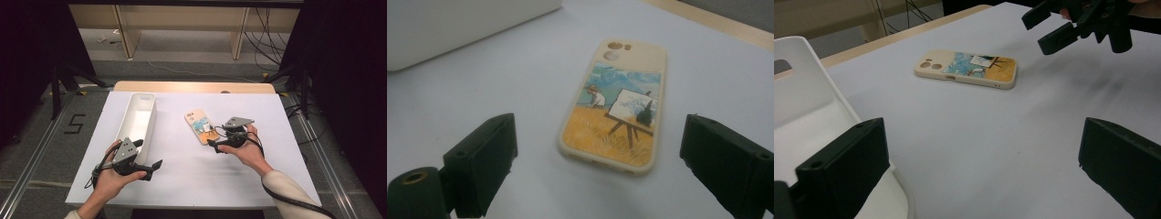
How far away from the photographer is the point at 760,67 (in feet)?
0.764

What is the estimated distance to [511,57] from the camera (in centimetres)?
25.1

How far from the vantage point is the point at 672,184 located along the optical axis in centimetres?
15.2

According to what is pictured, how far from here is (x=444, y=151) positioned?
17.1cm

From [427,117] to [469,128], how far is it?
4.8 cm

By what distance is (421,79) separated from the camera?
22.8 centimetres

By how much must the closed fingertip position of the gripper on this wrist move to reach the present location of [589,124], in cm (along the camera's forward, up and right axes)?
(5.8, -0.6, -0.1)

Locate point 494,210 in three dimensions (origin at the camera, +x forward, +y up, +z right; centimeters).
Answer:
(14.3, -7.3, -6.2)

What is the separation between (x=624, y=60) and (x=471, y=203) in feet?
0.661

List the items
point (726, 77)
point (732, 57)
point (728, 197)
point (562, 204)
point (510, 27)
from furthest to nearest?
point (510, 27) > point (732, 57) > point (726, 77) > point (562, 204) > point (728, 197)

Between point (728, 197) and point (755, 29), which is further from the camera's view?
point (755, 29)

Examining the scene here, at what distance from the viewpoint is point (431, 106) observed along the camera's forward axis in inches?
8.00

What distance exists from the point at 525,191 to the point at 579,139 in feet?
0.190

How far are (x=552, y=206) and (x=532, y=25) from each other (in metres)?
0.254

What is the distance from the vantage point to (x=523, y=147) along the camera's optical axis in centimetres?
17.4

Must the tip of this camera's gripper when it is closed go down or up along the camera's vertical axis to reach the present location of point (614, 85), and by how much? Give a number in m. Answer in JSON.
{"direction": "up", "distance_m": 0.031}

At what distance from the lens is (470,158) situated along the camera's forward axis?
0.202 ft

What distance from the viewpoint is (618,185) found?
153 mm

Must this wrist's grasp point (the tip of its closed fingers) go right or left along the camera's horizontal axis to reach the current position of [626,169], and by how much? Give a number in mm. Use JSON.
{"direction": "right", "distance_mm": 26}

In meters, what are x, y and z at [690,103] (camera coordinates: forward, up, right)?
(0.201, 0.006, 0.112)

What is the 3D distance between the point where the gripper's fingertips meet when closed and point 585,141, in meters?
0.053

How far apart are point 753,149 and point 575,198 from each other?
0.115 m

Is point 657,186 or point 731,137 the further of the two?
point 657,186

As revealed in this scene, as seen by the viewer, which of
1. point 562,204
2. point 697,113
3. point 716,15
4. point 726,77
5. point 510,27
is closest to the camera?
point 562,204

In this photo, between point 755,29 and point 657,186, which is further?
point 755,29

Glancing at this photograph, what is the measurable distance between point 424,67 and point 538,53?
0.457ft

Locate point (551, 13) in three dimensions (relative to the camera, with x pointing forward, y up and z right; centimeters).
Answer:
(31.7, 15.4, -4.7)
